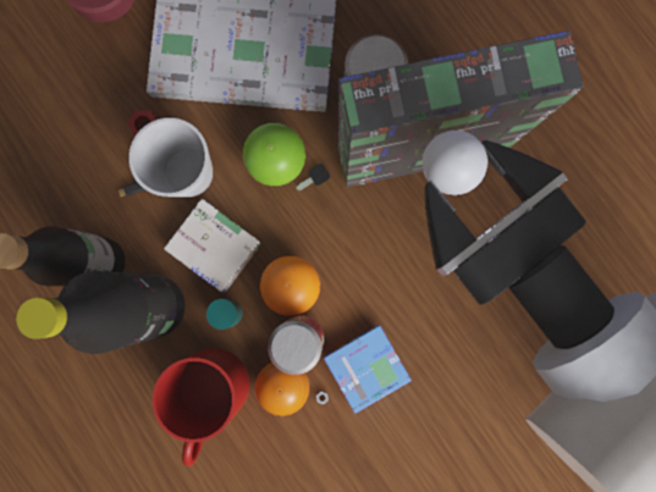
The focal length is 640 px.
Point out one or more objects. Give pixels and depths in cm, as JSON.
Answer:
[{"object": "cup", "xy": [171, 159], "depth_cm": 77.9}, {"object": "book", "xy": [242, 42], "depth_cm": 77.2}, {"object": "ball", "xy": [455, 161], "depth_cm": 40.8}, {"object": "box", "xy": [367, 369], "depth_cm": 74.0}]

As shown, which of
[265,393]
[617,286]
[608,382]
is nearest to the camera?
[608,382]

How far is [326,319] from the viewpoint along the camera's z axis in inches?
30.23

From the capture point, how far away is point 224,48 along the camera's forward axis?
0.771 meters

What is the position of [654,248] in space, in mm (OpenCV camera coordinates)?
(393, 3, 768)

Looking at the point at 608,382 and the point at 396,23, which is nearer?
the point at 608,382

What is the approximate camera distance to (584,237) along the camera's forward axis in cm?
77.0

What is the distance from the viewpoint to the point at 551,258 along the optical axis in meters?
0.404

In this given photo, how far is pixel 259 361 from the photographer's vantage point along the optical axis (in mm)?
766

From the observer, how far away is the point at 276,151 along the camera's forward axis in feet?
2.343

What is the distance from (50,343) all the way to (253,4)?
479 millimetres

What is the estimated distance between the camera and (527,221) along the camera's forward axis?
414mm

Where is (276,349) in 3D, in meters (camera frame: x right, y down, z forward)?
(-0.051, 0.103, 0.633)

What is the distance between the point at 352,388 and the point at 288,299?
131 millimetres

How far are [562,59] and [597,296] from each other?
0.697ft

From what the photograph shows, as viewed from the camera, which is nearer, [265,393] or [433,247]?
[433,247]

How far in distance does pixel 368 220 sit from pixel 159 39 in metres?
0.335

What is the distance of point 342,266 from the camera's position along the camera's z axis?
772mm
